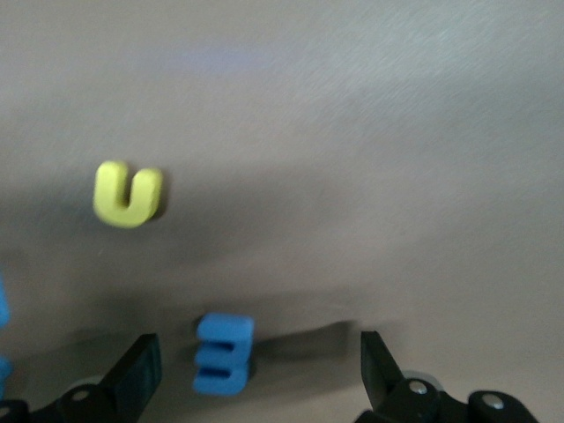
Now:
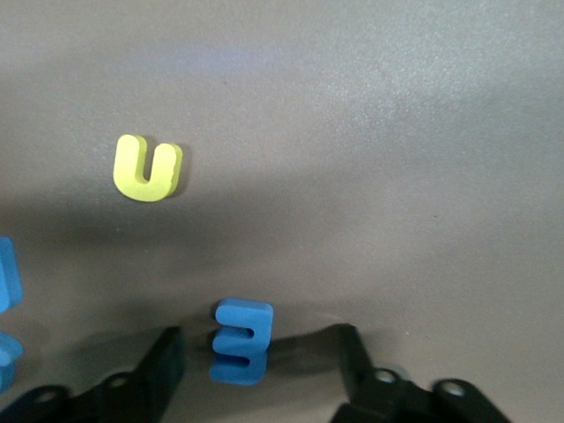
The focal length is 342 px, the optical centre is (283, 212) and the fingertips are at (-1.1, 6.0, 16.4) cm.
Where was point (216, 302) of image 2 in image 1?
[199, 314]
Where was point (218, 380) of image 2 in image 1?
[201, 391]
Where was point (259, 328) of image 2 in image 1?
[239, 343]
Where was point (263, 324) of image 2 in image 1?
[243, 339]
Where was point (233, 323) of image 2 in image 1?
[212, 340]
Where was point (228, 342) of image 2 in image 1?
[208, 357]
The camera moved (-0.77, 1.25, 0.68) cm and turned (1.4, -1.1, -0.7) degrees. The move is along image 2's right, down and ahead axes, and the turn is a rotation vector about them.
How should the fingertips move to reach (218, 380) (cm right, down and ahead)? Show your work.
Match in image 1: (201, 391)
Lens distortion: small
Without the rotation = (201, 391) rotated by (-1.4, 1.1, 0.7) degrees = (205, 400)
Shift in y = 400 - 380 = 20 px
Pixels from centre = 400 - 212 = 188 px
Depth = (focal length * move down - pixels from centre * move ahead) / shift = (342 * 1.25 - 188 * 0.68) / 20 = (427.5 - 127.84) / 20 = 299.66 / 20 = 15.0 cm
Right of the camera = (x - centre x) * depth / focal length = (218 - 283) * 15.0 / 342 = -2.9 cm
Down from the camera = (y - centre y) * depth / focal length = (380 - 212) * 15.0 / 342 = 7.4 cm
Offset = (right, down, depth) - fingertips = (-2.9, 7.4, 15.0) - (-1.1, 6.0, 16.4) = (-1.8, 1.4, -1.4) cm
Would the fingertips close on that exact spot? maybe
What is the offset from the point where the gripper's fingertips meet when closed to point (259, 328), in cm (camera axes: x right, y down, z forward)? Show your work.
Match in image 1: (239, 343)
Lens distortion: small
Without the rotation = (239, 343) rotated by (-1.4, 1.1, 0.7) degrees = (244, 352)
Shift in y = 352 - 328 = 24 px
Pixels from centre = 352 - 212 = 140 px
Depth = (focal length * move down - pixels from centre * move ahead) / shift = (342 * 1.25 - 140 * 0.68) / 24 = (427.5 - 95.2) / 24 = 332.3 / 24 = 13.8 cm
Right of the camera = (x - centre x) * depth / focal length = (259 - 283) * 13.8 / 342 = -1.0 cm
Down from the camera = (y - centre y) * depth / focal length = (328 - 212) * 13.8 / 342 = 4.7 cm
Offset = (right, down, depth) - fingertips = (-1.0, 4.7, 13.8) - (-1.1, 6.0, 16.4) = (0.1, -1.3, -2.6) cm
Would the fingertips close on that exact spot? maybe
